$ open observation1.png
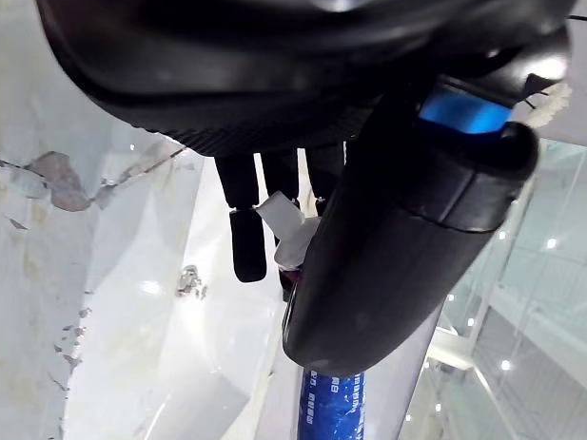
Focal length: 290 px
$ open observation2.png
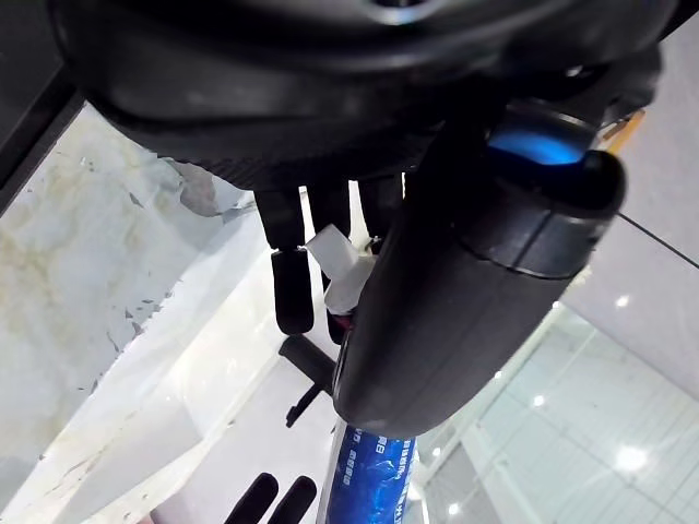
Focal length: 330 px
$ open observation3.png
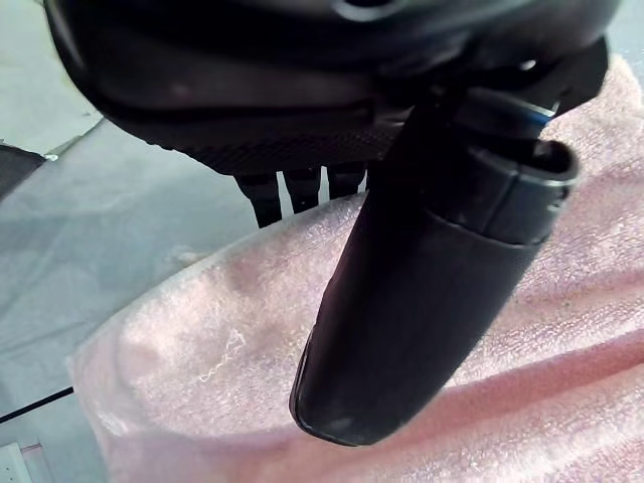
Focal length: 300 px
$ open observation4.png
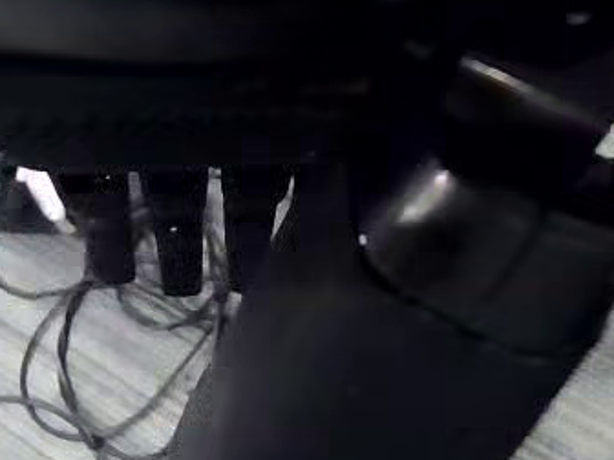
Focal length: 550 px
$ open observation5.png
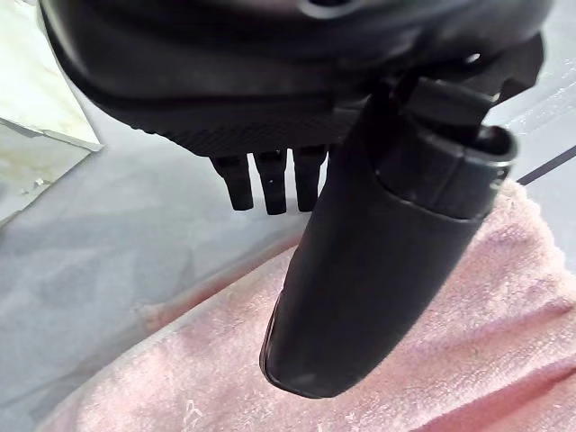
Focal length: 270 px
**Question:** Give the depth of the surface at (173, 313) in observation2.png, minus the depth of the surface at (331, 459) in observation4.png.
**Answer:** 18.9 centimetres

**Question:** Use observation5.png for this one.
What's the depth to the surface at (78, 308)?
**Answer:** 26.5 centimetres

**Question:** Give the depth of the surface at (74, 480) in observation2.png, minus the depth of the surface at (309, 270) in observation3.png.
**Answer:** 13.4 centimetres

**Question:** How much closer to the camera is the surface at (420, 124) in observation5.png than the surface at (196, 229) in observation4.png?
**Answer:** 8.9 centimetres

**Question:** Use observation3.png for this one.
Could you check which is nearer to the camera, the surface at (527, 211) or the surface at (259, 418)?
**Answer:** The surface at (527, 211)

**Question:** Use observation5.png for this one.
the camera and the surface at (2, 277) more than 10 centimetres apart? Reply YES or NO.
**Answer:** YES

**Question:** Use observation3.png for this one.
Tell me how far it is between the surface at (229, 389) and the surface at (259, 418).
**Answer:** 2.4 centimetres

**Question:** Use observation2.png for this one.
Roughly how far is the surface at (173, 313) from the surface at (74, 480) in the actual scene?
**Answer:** 19.6 centimetres

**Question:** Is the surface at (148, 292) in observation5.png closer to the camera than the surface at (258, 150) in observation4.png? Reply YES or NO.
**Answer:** NO

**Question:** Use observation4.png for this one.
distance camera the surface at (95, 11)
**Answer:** 4.9 centimetres

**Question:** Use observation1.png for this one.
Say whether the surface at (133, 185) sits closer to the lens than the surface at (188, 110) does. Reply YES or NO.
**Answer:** NO

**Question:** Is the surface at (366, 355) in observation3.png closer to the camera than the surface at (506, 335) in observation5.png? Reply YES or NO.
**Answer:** YES

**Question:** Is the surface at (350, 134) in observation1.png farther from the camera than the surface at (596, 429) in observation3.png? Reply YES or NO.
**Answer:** NO

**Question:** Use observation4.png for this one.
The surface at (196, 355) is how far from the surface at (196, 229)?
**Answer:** 57.2 centimetres

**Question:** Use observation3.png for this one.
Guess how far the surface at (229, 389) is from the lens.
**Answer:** 17.3 centimetres

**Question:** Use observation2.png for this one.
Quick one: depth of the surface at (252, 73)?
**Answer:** 4.7 centimetres

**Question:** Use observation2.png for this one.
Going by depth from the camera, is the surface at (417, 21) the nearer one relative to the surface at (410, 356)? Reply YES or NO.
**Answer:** YES

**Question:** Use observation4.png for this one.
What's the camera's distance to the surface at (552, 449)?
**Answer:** 62.3 centimetres

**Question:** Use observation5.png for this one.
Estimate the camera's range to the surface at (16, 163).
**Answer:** 22.1 centimetres

